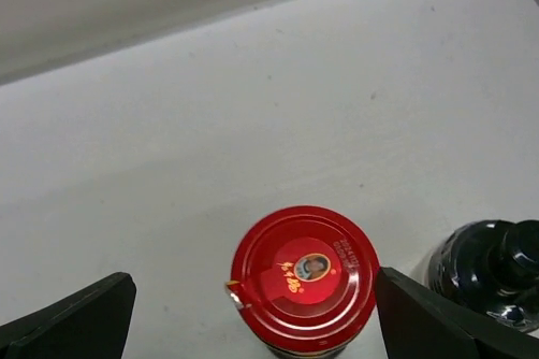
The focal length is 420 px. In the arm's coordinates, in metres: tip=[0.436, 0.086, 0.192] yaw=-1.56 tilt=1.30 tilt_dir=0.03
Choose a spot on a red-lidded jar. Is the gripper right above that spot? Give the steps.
Red-lidded jar: pixel (304, 264)
Spot straight below the gripper: (263, 302)
Error right in the picture ≈ 0.018 m
Error up in the picture ≈ 0.016 m
Picture right, in the arm's axes = (cos(yaw), sin(yaw)) = (cos(-1.56), sin(-1.56)) = (0.011, -1.000)
Picture up, in the arm's axes = (-sin(yaw), cos(yaw)) = (1.000, 0.011)
Move = error right × picture right + error up × picture up = 0.018 × (0.011, -1.000) + 0.016 × (1.000, 0.011) = (0.016, -0.018) m
New position = tip + move = (0.436, 0.086) + (0.016, -0.018) = (0.452, 0.068) m
Length of the move = √(0.016² + (-0.018)²) = 0.024 m
Lined up (within 0.02 m)? 0.024 ≥ 0.02, so no
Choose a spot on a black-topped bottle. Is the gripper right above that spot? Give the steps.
Black-topped bottle: pixel (499, 269)
Spot straight below the gripper: (263, 302)
Error right in the picture ≈ 0.103 m
Error up in the picture ≈ 0.013 m
Picture right, in the arm's axes = (cos(yaw), sin(yaw)) = (cos(-1.56), sin(-1.56)) = (0.011, -1.000)
Picture up, in the arm's axes = (-sin(yaw), cos(yaw)) = (1.000, 0.011)
Move = error right × picture right + error up × picture up = 0.103 × (0.011, -1.000) + 0.013 × (1.000, 0.011) = (0.014, -0.103) m
New position = tip + move = (0.436, 0.086) + (0.014, -0.103) = (0.450, -0.017) m
Length of the move = √(0.014² + (-0.103)²) = 0.104 m
Lined up (within 0.02 m)? 0.104 ≥ 0.02, so no
